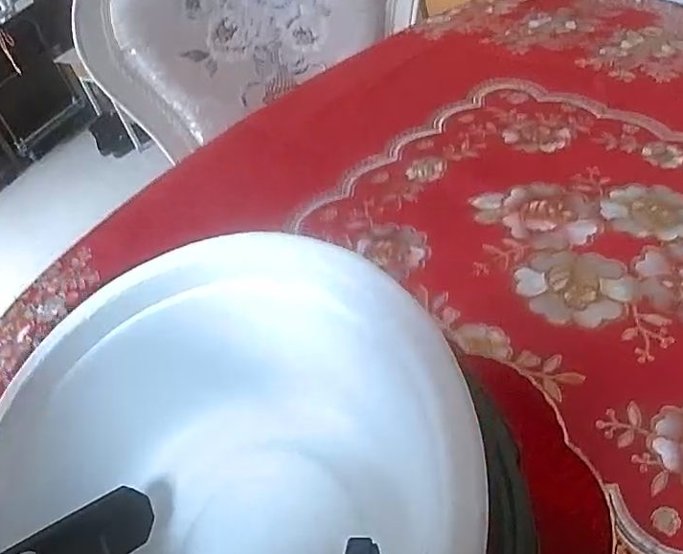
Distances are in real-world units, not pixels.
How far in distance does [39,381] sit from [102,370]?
0.79 inches

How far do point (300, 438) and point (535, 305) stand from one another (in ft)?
0.509

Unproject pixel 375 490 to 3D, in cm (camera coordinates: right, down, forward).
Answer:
(0.8, 5.4, 14.2)

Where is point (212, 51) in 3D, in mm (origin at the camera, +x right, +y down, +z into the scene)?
(-184, -322, 778)

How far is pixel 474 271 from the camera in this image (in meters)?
0.299

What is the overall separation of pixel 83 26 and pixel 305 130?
1.512 ft

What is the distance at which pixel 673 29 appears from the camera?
18.97 inches

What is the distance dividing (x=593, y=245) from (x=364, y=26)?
24.71 inches

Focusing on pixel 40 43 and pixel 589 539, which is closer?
pixel 589 539

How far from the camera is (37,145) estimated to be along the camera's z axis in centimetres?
284.4

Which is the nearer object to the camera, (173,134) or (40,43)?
(173,134)

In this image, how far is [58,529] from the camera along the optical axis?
5.12 inches

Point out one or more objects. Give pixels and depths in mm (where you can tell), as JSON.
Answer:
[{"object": "dark green plate", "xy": [506, 484]}, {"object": "white plate", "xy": [228, 427], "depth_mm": 170}]

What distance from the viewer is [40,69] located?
8.822 feet

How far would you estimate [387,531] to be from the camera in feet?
0.442

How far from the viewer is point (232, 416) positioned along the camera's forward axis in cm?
16.9

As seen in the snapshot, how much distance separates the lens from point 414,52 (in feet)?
1.753
